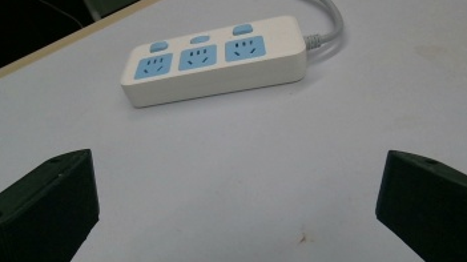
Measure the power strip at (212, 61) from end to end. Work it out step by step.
Actual size ≈ 16.4 cm
Edges: (121, 77), (305, 46)
Size in the image = √((305 − 121)² + (77 − 46)²) = 187 px
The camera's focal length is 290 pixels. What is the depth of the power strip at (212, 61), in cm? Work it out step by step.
Depth = focal length × actual size ÷ size in the image = 290 × 16.4 ÷ 187 = 25.4 cm
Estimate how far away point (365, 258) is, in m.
0.15
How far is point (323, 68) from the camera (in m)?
0.26
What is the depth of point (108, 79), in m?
0.33
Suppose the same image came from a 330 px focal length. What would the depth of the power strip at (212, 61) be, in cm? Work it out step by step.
Depth = focal length × actual size ÷ size in the image = 330 × 16.4 ÷ 187 = 28.9 cm
